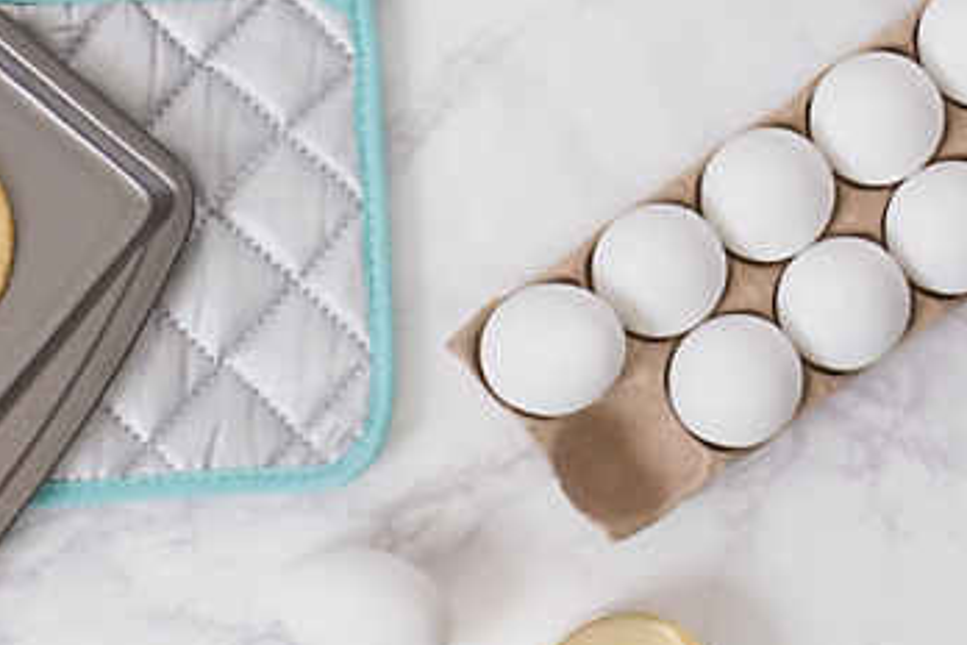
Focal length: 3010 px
direct distance point (707, 549)–the white egg at (365, 613): 12.4 centimeters
camera-to-point (960, 485) distance: 100.1 centimeters
point (220, 232) ↔ point (960, 485) distance: 26.0 centimeters
sensor-to-white egg at (365, 613) distance: 95.9 centimeters
point (707, 549) camera distance: 99.9 centimeters
depth to point (98, 335): 97.5 centimeters
